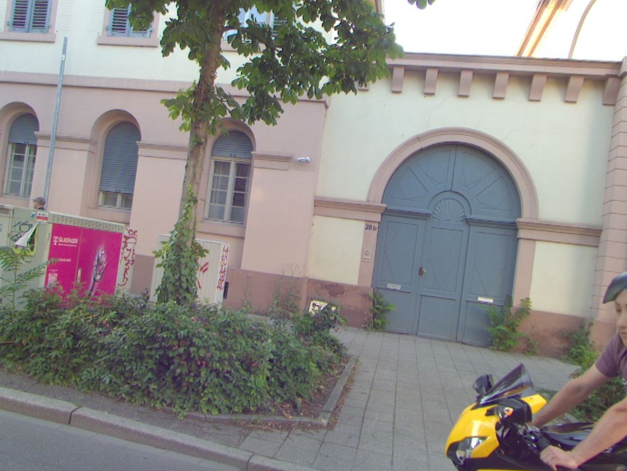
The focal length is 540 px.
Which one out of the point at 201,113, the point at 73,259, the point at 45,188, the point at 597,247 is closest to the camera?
the point at 201,113

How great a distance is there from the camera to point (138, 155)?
38.8 ft

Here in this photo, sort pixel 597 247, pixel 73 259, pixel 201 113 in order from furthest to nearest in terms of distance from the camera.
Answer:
1. pixel 597 247
2. pixel 73 259
3. pixel 201 113

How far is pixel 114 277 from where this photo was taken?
7540 mm

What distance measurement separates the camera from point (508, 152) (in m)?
10.9

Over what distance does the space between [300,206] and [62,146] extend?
575cm

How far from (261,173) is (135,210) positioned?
298 cm

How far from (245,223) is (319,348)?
438 cm

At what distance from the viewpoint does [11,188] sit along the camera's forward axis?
13069 mm

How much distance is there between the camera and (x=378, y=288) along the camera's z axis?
11.4 metres

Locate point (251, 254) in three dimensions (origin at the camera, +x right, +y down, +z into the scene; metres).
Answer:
(-1.32, 0.40, 11.26)

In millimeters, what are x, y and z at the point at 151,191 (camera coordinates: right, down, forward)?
(-3582, -936, 11706)

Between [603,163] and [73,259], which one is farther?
[603,163]

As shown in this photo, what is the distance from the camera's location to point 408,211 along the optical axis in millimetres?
11322

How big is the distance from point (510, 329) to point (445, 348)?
1.48m

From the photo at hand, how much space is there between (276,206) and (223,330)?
556 cm

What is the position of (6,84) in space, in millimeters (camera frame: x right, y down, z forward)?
(-7305, -3450, 12481)

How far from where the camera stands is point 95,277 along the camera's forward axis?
23.2ft

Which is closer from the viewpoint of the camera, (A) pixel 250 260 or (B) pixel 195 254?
(B) pixel 195 254

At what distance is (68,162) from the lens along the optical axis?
477 inches

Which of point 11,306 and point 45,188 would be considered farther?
point 45,188

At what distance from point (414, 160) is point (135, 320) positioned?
283 inches

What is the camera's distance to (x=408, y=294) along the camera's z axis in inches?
445
